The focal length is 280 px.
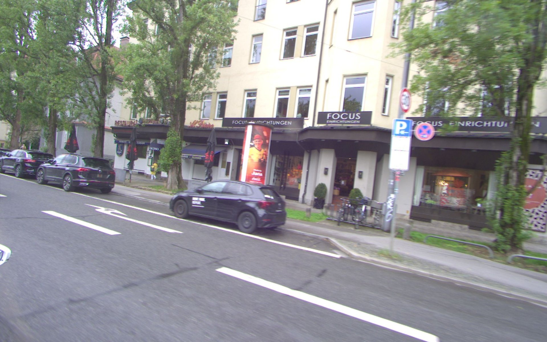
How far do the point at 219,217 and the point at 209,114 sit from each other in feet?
65.2

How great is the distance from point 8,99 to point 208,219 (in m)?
25.1

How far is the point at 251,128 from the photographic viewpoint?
14.3m

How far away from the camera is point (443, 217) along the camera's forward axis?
14941 mm

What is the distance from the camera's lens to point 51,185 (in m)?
14.3

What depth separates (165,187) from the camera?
17.3 meters

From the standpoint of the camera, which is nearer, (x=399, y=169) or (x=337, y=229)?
(x=399, y=169)

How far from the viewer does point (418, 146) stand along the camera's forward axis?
14699mm

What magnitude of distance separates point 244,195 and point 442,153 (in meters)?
12.0

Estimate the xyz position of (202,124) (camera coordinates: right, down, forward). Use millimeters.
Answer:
(-5936, -4279, 23222)

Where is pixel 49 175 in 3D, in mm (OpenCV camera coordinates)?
(-10655, -144, 13313)

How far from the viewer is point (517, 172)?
9.11 meters

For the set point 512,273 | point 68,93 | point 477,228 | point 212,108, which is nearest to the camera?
point 512,273

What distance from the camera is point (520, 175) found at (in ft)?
29.8

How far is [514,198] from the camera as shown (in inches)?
356

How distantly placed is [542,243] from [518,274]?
348 inches

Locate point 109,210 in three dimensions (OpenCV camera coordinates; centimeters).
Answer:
(-531, 97, 905)

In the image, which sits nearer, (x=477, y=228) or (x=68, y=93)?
(x=477, y=228)

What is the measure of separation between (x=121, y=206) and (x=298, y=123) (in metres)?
11.9

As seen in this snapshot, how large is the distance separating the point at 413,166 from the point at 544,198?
5.63 metres

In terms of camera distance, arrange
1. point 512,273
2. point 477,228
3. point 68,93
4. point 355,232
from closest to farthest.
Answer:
point 512,273 → point 355,232 → point 477,228 → point 68,93

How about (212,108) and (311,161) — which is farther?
(212,108)

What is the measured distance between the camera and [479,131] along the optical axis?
13.5m
